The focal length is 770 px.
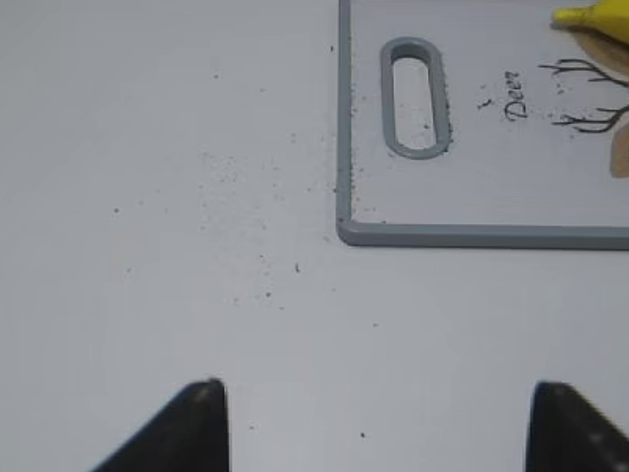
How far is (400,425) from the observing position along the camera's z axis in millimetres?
347

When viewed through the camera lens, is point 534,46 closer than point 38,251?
No

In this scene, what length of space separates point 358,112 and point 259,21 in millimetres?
117

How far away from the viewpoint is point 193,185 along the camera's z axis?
0.44 metres

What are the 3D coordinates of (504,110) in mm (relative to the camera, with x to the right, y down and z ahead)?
(117, -77, 467)

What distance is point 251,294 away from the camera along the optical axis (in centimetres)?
39.6

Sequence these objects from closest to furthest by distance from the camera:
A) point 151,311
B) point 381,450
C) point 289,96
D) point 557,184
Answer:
1. point 381,450
2. point 151,311
3. point 557,184
4. point 289,96

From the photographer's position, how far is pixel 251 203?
43.4 centimetres

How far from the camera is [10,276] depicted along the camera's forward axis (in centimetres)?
40.9

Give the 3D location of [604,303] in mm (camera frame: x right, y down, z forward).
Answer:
(147, 34, 382)

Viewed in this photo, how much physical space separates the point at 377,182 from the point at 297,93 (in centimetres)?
9.3

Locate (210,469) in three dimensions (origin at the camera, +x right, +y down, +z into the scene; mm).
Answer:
(-14, 32, 107)

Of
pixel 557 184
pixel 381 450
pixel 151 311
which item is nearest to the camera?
pixel 381 450

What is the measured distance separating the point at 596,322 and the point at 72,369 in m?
0.26

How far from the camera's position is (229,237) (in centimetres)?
41.9

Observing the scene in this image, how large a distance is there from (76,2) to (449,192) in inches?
12.14

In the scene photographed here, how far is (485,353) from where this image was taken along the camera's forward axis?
0.37m

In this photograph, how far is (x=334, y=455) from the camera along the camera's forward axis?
1.117ft

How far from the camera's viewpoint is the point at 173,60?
0.51 meters

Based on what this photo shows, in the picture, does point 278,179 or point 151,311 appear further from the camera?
point 278,179

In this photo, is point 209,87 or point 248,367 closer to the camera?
point 248,367

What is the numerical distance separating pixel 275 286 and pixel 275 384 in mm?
56

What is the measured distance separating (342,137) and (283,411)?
0.582 ft
